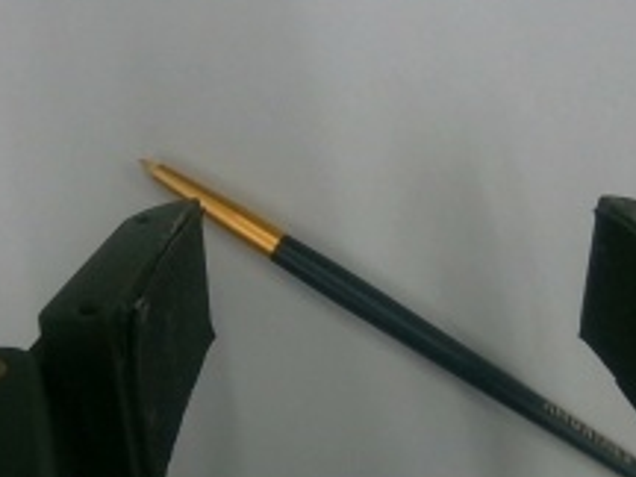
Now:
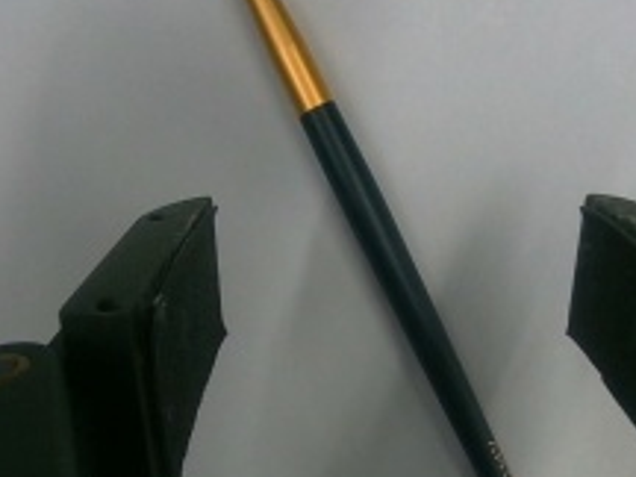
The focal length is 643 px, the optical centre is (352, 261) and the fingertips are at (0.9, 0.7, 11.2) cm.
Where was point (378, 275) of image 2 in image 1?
[374, 324]
